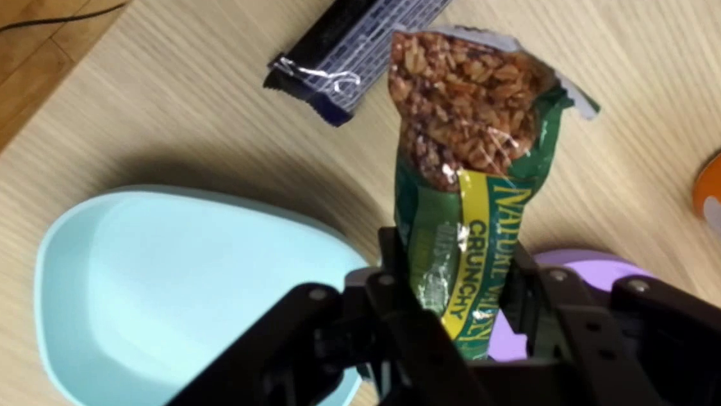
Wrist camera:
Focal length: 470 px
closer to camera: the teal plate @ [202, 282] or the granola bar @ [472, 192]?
The granola bar.
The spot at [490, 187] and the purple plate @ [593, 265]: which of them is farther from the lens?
The purple plate @ [593, 265].
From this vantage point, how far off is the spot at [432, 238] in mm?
134 mm.
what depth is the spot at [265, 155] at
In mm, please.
246 mm.
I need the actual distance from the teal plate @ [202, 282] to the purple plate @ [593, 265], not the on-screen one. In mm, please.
226 mm.
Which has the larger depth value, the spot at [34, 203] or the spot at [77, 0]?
The spot at [77, 0].
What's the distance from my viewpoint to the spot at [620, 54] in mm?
228 mm.
